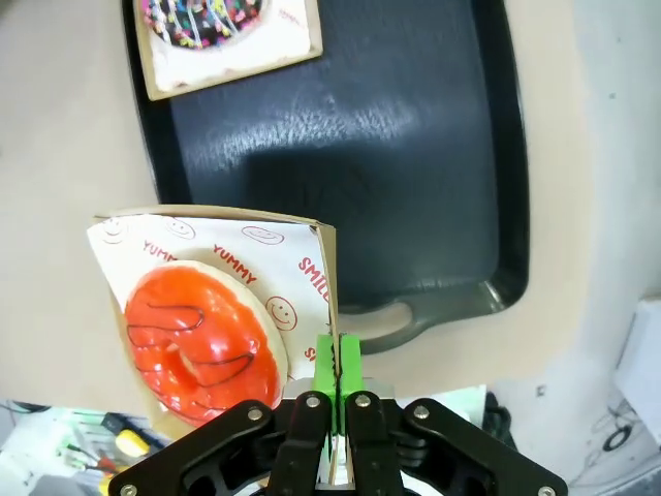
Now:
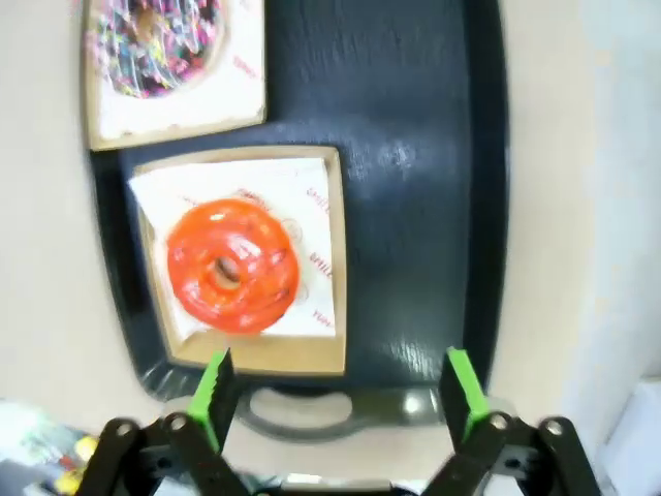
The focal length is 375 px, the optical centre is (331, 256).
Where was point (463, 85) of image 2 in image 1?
[469, 20]
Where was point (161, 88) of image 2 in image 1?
[221, 36]
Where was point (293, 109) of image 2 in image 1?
[335, 48]
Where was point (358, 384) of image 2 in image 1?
[415, 288]
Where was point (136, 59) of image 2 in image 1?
[195, 13]
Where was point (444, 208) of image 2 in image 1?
[469, 118]
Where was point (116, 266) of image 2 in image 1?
hidden
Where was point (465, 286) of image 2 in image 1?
[494, 183]
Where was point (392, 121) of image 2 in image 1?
[419, 52]
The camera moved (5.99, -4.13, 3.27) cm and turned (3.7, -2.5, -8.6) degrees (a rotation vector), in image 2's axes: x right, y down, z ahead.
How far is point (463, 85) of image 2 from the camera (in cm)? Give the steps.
In image 1: (469, 20)
Lens distortion: too large to triangulate
Depth: about 21.0 cm
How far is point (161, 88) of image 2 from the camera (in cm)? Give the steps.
In image 1: (221, 36)
Lens distortion: too large to triangulate
Depth: about 19.5 cm
